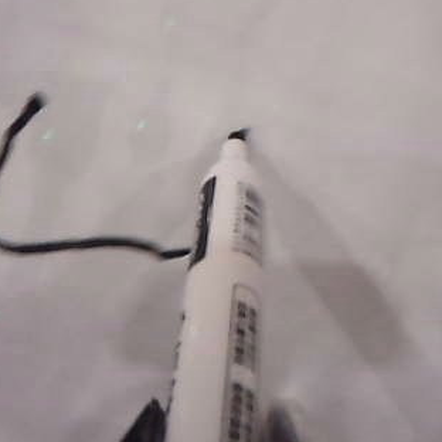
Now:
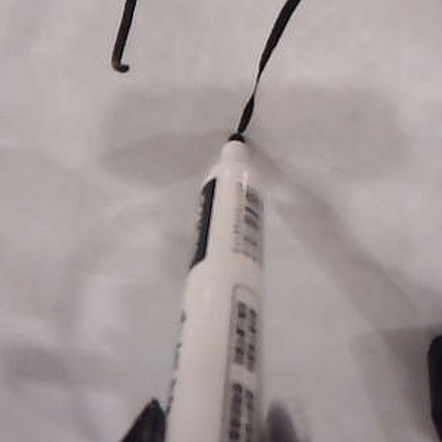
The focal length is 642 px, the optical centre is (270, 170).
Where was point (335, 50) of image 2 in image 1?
[314, 349]
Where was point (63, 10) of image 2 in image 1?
[78, 331]
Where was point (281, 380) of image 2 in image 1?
out of view
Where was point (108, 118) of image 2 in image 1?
[119, 419]
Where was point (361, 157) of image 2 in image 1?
[351, 440]
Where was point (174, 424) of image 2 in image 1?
on the gripper
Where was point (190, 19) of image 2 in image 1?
hidden
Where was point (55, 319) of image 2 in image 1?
out of view
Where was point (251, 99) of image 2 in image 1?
hidden
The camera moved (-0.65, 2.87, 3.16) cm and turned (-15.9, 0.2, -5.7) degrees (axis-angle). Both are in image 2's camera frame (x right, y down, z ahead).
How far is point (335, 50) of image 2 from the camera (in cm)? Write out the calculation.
Match in image 1: (314, 349)
Lens distortion: small
With the camera's turn undone = (314, 349) rotated by (15.9, -0.2, 5.7) degrees = (302, 170)
Parallax in y = 170 − 50 = 120 px
Pixels from centre = 170 − 170 = 0 px
Depth = (focal length × move down − pixels from centre × move ahead) ÷ parallax = (642 × 2.87 − 0 × 3.16) ÷ 120 = (1842.54 − 0) ÷ 120 = 1842.54 ÷ 120 = 15.4 cm
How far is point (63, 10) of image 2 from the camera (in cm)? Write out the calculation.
Match in image 1: (78, 331)
Lens distortion: small
With the camera's turn undone = (78, 331) rotated by (15.9, -0.2, 5.7) degrees = (75, 131)
Parallax in y = 131 − 10 = 121 px
Pixels from centre = 131 − 170 = -39 px
Depth = (focal length × move down − pixels from centre × move ahead) ÷ parallax = (642 × 2.87 − (-39) × 3.16) ÷ 121 = (1842.54 − (-123.24)) ÷ 121 = 1965.78 ÷ 121 = 16.2 cm
